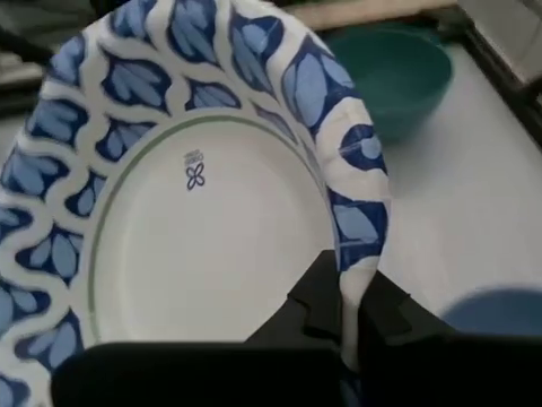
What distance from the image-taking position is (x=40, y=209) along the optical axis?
168 millimetres

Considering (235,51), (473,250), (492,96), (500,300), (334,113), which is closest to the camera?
(334,113)

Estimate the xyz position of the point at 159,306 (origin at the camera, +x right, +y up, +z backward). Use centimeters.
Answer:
(-4.9, -4.6, -16.5)

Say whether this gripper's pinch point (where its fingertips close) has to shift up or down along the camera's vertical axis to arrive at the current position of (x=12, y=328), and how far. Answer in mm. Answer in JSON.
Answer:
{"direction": "down", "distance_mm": 31}

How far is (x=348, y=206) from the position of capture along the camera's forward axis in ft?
0.270

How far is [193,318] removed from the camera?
15.6 cm

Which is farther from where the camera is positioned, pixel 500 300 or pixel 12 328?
pixel 500 300

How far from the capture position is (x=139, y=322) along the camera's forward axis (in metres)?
0.168

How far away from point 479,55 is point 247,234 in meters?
0.643

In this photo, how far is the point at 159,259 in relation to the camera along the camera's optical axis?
170 mm

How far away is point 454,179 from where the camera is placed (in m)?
0.432

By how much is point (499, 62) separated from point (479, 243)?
1.306 feet

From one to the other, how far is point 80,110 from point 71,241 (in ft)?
0.197

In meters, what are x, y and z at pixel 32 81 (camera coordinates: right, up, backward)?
(-0.374, 0.191, -0.595)

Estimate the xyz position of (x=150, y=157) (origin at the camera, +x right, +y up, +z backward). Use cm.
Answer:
(-5.7, 2.2, -17.9)

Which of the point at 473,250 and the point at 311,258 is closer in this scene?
the point at 311,258

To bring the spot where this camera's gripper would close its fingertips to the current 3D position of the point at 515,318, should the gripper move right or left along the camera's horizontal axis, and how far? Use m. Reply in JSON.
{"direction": "right", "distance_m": 0.164}

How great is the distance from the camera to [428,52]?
1.699 feet

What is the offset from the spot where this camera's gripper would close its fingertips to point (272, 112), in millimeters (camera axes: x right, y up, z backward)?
(-18, 54, -32)

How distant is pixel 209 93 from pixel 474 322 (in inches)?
9.39

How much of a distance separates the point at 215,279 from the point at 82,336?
2.57 inches

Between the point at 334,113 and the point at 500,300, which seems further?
the point at 500,300

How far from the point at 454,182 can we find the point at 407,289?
0.536 ft

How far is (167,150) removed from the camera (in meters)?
0.176

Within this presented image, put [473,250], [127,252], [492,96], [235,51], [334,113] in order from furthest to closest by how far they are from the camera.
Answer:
[492,96] > [473,250] > [127,252] > [235,51] > [334,113]

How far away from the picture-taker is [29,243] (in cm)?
16.5

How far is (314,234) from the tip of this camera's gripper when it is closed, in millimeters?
27
